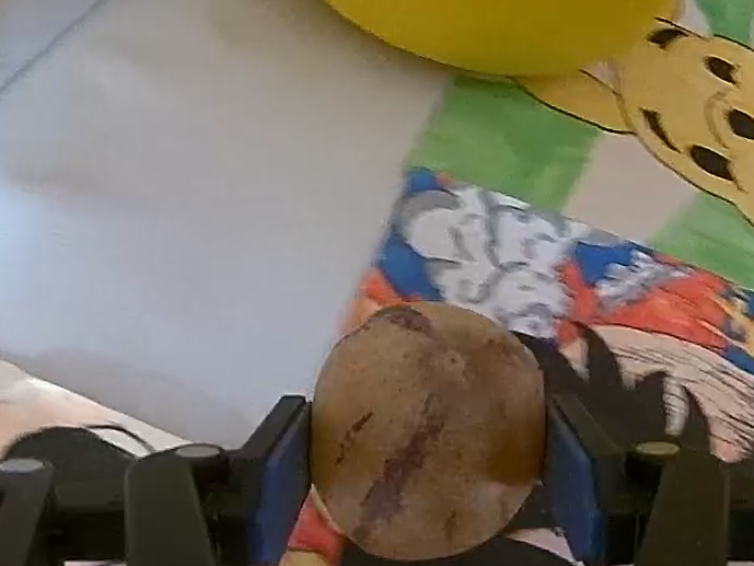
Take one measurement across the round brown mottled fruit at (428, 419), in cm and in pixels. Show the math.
Actual size ~ 4.7 cm
Opposite edges: (428, 302), (428, 561)
Size in the image = 561 - 302 = 259 px
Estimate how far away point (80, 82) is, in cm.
26.1
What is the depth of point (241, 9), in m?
0.312
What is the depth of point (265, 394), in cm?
20.6
